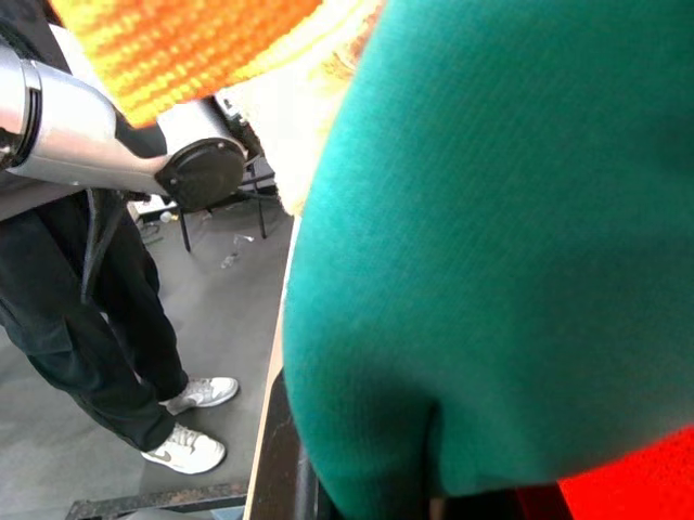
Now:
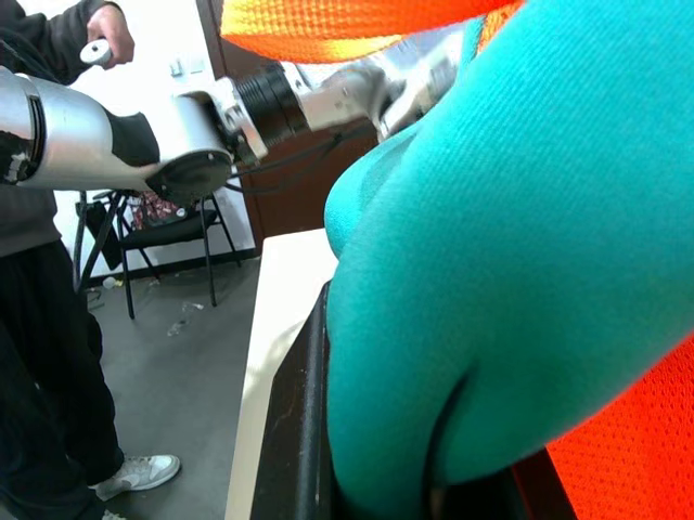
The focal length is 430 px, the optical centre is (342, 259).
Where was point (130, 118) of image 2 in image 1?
moved
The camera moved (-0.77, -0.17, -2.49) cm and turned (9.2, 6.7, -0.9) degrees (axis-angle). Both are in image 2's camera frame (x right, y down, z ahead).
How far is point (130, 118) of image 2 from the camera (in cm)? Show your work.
Match in image 1: it moved, so can't triangulate
Estimated depth ≈ 30.3 cm
